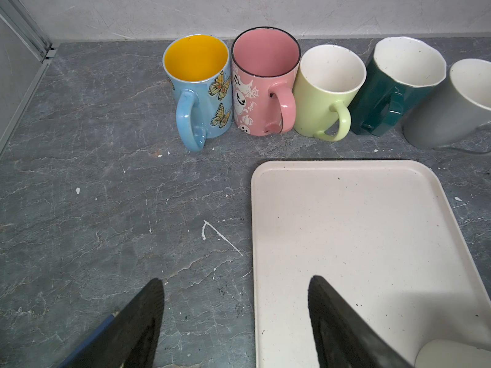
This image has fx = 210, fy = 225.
(1) Tell me how to nudge the arm so it's aiming right at the grey mug near (480, 93).
(A) left by 31 centimetres, up by 6 centimetres
(B) left by 31 centimetres, down by 6 centimetres
(C) right by 31 centimetres, up by 6 centimetres
(D) right by 31 centimetres, down by 6 centimetres
Solution: C
(2) For the next grasp on the tray near (357, 223), shift left or shift right?
(A) left
(B) right
Solution: B
(3) How far away from the fingertips is the pink mug near (265, 49)?
(A) 88 centimetres
(B) 61 centimetres
(C) 42 centimetres
(D) 29 centimetres
Solution: D
(4) How far should the hand move laterally to line up with the blue butterfly mug near (196, 59)?
(A) left by 6 centimetres
(B) right by 6 centimetres
Solution: A
(5) Relative to my fingertips, how far to the side is the pale green mug near (333, 72)?
(A) right by 14 centimetres
(B) left by 14 centimetres
Solution: A
